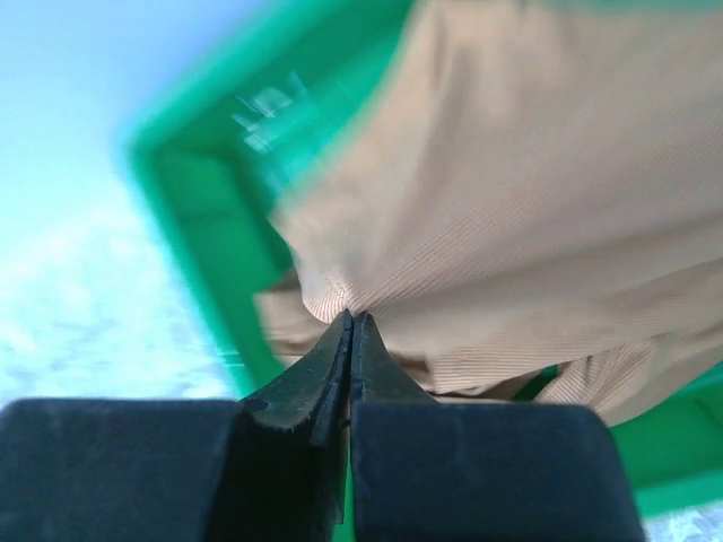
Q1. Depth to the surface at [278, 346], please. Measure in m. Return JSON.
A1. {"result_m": 0.230}

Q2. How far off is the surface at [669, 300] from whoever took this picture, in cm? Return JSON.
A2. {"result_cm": 18.9}

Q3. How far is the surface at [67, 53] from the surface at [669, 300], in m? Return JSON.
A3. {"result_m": 0.373}

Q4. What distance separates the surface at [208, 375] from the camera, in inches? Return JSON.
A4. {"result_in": 11.4}

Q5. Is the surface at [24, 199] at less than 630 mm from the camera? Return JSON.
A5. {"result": true}

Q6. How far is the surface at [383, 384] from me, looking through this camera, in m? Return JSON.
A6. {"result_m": 0.086}

